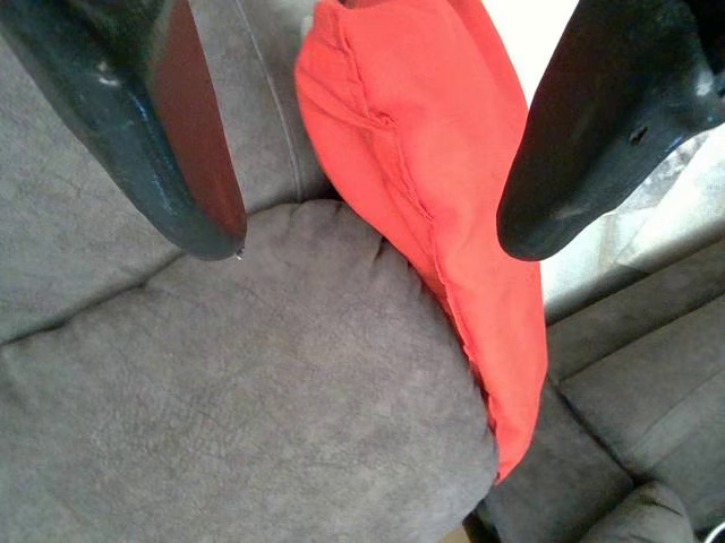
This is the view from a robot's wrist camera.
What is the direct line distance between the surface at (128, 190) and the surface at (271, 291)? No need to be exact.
20 centimeters
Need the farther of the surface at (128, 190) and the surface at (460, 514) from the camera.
the surface at (460, 514)
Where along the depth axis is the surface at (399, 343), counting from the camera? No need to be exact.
26 centimeters
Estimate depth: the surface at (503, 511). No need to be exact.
79 centimeters
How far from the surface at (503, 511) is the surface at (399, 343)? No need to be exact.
69 centimeters
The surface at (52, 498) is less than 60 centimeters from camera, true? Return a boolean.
true
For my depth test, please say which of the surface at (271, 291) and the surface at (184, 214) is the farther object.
the surface at (271, 291)
